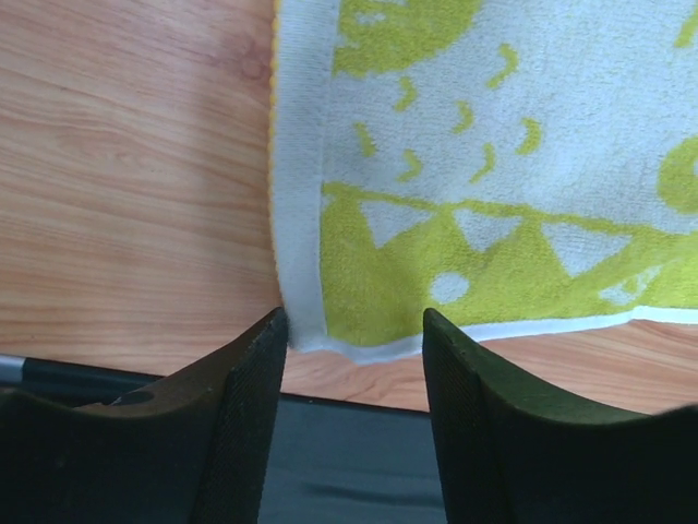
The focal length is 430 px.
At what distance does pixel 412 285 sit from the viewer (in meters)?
0.146

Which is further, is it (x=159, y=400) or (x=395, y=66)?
(x=395, y=66)

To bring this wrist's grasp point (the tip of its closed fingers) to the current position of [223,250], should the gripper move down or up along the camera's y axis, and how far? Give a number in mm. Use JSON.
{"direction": "up", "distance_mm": 25}

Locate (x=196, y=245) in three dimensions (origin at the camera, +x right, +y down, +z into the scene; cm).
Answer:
(-5.0, -0.6, 13.2)

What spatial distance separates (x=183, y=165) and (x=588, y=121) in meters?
0.118

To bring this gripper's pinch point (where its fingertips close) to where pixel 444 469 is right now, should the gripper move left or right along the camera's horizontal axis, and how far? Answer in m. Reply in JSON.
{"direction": "right", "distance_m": 0.025}

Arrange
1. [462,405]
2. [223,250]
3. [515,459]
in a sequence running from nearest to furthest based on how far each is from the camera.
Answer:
1. [515,459]
2. [462,405]
3. [223,250]

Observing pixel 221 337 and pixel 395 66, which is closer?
pixel 395 66

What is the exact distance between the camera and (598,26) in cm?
11.3

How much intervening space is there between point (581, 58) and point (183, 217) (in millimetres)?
122

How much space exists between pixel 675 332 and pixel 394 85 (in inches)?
6.66

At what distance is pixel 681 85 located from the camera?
0.124 metres

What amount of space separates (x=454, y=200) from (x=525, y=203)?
24mm

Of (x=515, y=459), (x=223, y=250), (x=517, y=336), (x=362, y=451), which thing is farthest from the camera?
(x=362, y=451)

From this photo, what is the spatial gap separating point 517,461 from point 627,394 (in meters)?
0.181

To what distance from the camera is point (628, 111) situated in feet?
0.413

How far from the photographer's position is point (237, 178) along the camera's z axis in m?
0.123

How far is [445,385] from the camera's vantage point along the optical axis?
4.42 inches

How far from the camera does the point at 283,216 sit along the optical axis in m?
0.127

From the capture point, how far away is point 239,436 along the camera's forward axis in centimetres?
9.3

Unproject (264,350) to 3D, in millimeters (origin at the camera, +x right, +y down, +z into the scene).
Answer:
(-25, 24, 117)

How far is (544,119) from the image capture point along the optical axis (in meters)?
0.122

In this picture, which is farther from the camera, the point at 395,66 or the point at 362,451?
the point at 362,451

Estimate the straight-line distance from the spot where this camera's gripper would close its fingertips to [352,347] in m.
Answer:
0.012

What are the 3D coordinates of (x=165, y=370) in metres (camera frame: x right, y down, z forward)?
(-0.071, 0.039, 0.157)

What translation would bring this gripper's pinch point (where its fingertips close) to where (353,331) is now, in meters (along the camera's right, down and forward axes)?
(0.000, 0.003, 0.002)

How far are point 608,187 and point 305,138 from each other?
0.321 ft
